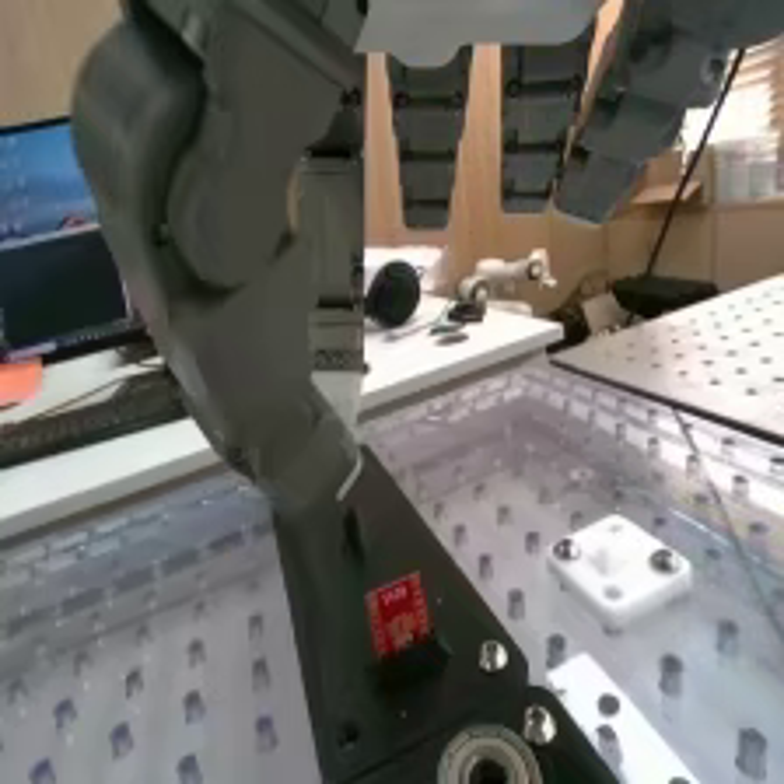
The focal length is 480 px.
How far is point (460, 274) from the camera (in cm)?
289.8
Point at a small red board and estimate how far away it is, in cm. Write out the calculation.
Position in the image: (397, 614)
Edges: (373, 618), (429, 613)
Apparent size = sqrt((429 - 373)^2 + (618 - 613)^2) = 56 px
Physical size ≈ 1.9 cm
Distance from the camera = focal length * physical size / apparent size = 480 * 1.9 / 56 = 16.3 cm
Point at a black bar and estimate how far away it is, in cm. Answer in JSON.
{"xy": [344, 701], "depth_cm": 15.6}
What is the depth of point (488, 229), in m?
2.95
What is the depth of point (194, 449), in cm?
62.7
